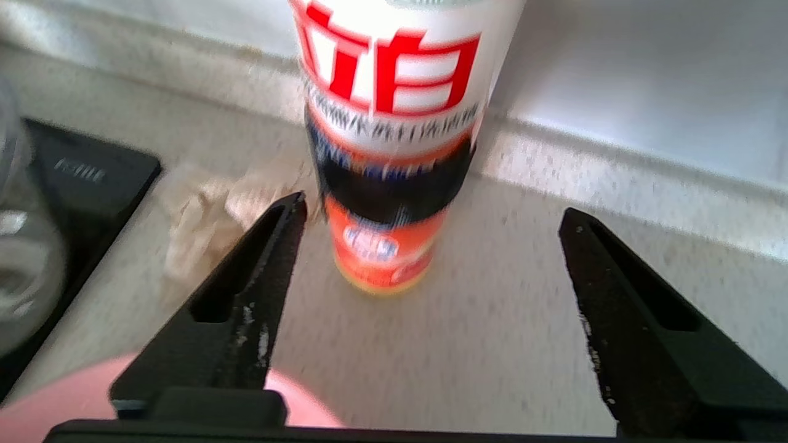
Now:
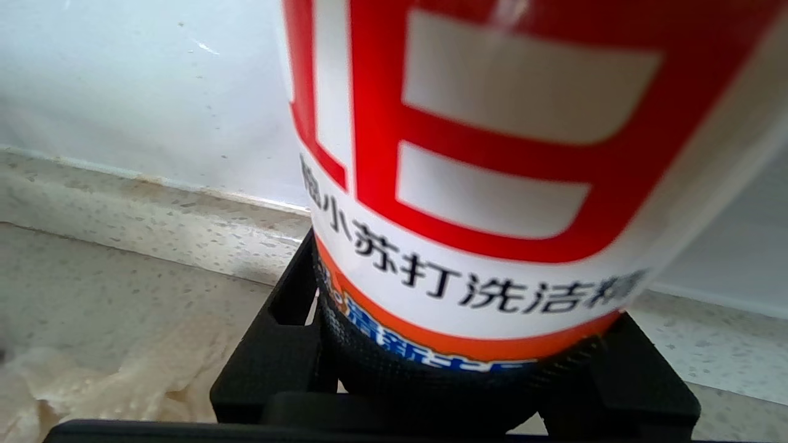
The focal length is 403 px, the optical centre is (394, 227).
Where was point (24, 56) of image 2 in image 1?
out of view
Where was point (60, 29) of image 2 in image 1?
out of view
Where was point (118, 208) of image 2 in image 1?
[228, 71]
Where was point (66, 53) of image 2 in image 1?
out of view
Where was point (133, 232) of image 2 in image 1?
[238, 90]
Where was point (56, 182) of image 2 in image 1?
[183, 48]
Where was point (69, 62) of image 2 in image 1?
out of view
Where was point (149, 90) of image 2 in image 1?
out of view
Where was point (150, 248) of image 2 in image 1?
[250, 103]
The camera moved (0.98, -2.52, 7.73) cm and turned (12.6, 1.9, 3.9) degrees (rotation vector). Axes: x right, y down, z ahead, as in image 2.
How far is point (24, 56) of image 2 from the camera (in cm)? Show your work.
Match in image 1: out of view, so can't triangulate
Depth by eye ~ 15.8 cm
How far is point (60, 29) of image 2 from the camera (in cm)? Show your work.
Match in image 1: out of view, so can't triangulate
Depth by eye ~ 14.8 cm
